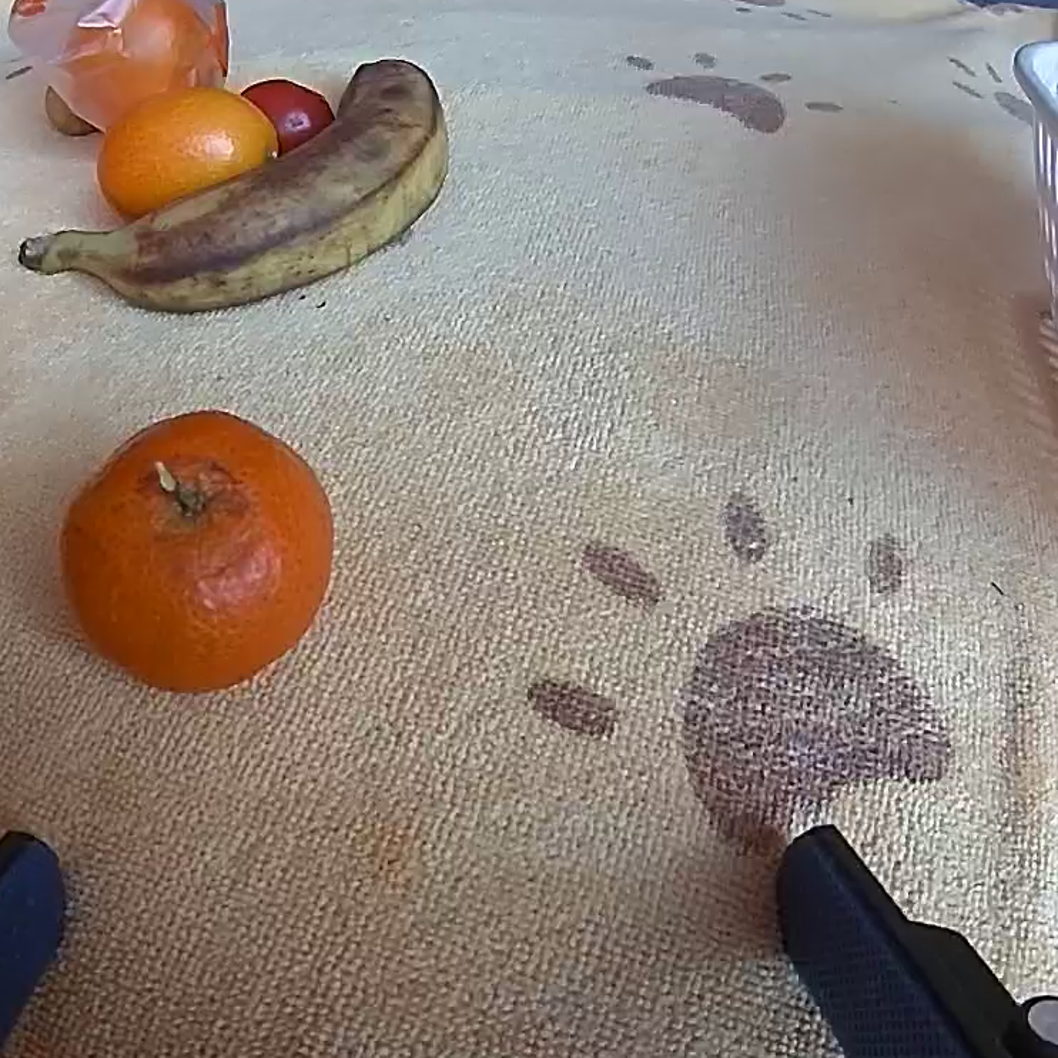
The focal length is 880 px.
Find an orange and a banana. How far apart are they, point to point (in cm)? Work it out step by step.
Orange: at (196, 552), depth: about 11.0 cm
Banana: at (338, 197), depth: about 17.3 cm
Difference across the image: about 8.0 cm
Depth difference = 17.3 - 11.0 = 6.3 cm
Distance = sqrt(difference across the image^2 + depth difference^2) = sqrt(8.0^2 + 6.3^2) = 10.2 cm
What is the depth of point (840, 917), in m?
0.089
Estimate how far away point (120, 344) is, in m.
0.180
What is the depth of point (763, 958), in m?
0.104
